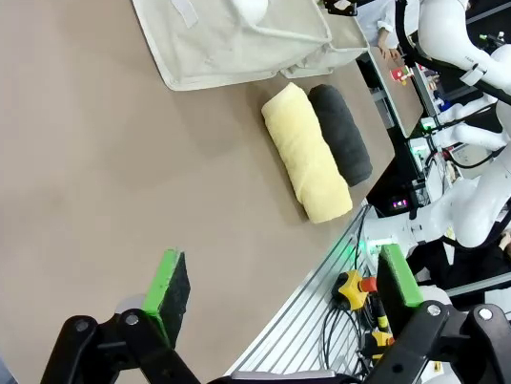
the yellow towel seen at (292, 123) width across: 7 centimeters.
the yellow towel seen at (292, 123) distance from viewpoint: 53 centimeters.
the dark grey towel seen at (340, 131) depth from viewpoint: 66 centimeters.
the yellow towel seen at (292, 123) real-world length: 21 centimeters.
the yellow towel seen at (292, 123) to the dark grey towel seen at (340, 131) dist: 17 centimeters.
